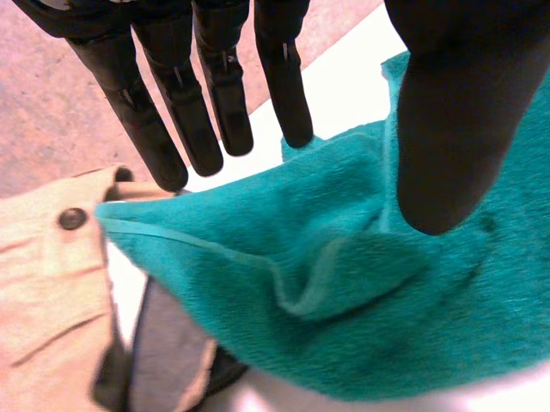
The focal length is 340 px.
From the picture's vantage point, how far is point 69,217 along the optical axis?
0.817 feet

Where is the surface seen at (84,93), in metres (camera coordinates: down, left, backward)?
(-0.179, 0.298, -0.521)

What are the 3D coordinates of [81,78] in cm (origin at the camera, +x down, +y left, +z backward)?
(-20.1, 29.9, -51.4)

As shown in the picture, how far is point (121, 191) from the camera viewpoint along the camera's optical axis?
296 mm

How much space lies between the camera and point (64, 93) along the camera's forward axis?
511 millimetres

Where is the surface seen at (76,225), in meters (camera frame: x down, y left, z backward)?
(0.012, 0.145, -0.244)

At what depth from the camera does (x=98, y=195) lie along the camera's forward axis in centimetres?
26.6

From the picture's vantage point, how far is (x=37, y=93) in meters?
0.499

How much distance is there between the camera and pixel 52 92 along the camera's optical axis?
1.659 feet

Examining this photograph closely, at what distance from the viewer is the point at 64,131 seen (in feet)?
1.721

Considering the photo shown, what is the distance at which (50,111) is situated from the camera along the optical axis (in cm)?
51.0

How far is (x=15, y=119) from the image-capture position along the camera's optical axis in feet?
1.631
